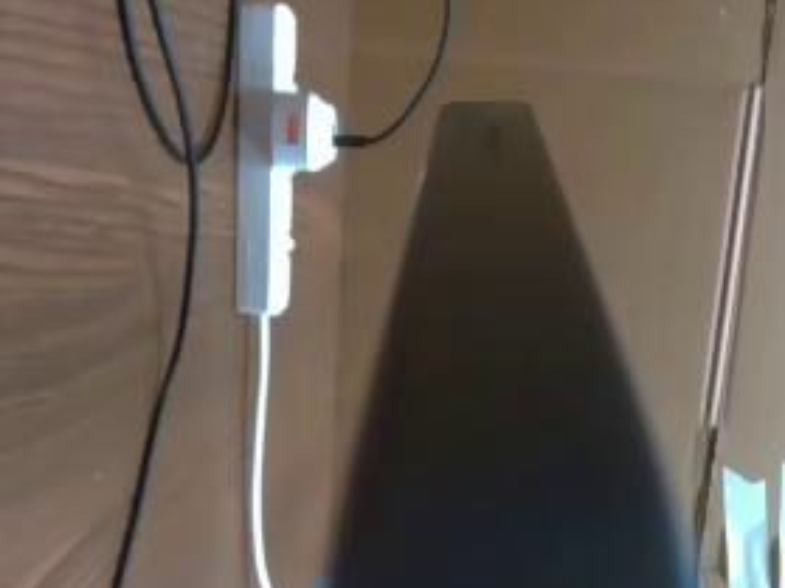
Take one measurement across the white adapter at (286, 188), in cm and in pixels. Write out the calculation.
True span ≈ 20.1 cm
Edge pixels: (286, 7), (286, 302)
Span in pixels = 302 − 7 = 295 px
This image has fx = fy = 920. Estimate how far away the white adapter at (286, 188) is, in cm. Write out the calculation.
Depth = focal length × true span ÷ span in pixels = 920 × 20.1 ÷ 295 = 62.7 cm
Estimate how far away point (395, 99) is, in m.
0.990
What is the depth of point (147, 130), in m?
0.457
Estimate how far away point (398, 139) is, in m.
0.996
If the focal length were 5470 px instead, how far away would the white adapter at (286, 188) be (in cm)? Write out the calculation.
Depth = focal length × true span ÷ span in pixels = 5470 × 20.1 ÷ 295 = 372.7 cm
